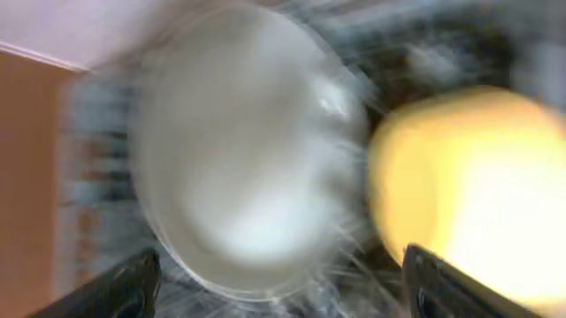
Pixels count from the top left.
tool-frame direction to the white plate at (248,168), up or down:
down
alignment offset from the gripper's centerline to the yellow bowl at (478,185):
8.3 centimetres to the right, 1.0 centimetres up
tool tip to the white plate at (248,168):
17.4 centimetres
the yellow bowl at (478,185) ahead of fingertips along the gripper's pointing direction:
3.3 centimetres
